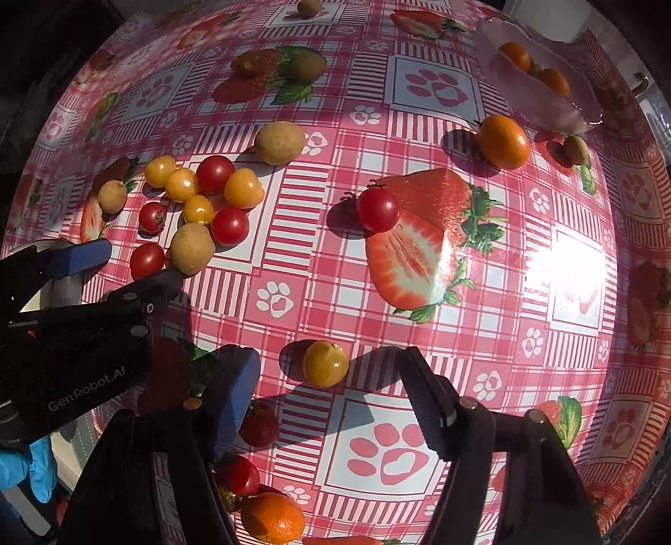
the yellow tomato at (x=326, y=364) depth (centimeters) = 11.0
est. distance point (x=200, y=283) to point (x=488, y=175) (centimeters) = 18.9
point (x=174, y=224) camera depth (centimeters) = 14.1
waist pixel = not found
